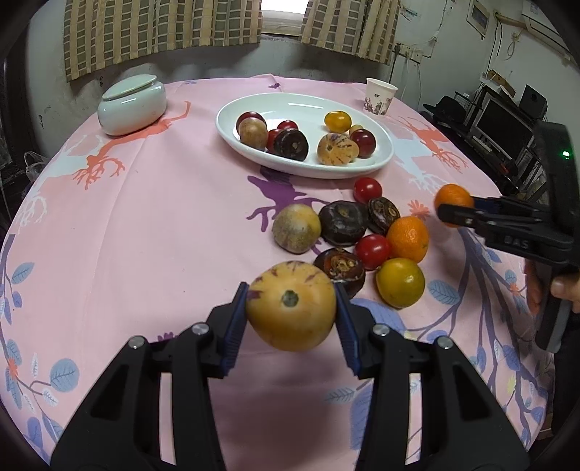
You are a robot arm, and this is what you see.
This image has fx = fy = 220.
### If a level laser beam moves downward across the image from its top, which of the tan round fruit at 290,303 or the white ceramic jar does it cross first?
the white ceramic jar

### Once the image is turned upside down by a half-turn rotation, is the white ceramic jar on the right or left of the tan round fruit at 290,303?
right

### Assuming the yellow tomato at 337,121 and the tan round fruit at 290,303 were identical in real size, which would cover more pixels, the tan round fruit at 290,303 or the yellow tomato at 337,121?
the tan round fruit

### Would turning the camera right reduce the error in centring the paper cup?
yes

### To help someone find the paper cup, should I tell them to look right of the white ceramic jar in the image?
yes

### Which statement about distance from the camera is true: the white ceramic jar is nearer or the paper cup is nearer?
the white ceramic jar is nearer

